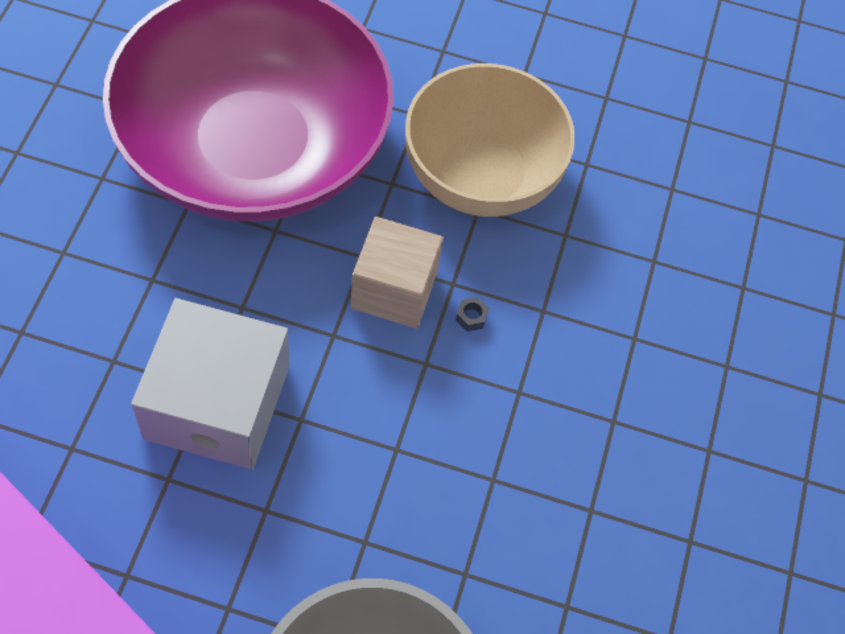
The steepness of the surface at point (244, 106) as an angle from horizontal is 0 deg.
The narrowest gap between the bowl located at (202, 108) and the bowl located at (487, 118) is 0.9 cm.
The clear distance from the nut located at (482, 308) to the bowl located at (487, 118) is 4.7 cm.
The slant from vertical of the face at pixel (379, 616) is 26 deg.
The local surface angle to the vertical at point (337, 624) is 28 deg.
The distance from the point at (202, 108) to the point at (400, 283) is 18.2 cm.
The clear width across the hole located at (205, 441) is 1.7 cm.
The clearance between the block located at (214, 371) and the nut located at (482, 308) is 9.6 cm.
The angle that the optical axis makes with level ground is 62 deg.
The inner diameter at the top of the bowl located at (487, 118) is 9.2 cm.
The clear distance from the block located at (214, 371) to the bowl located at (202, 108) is 5.6 cm.
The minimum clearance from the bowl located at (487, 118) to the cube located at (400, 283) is 2.7 cm.
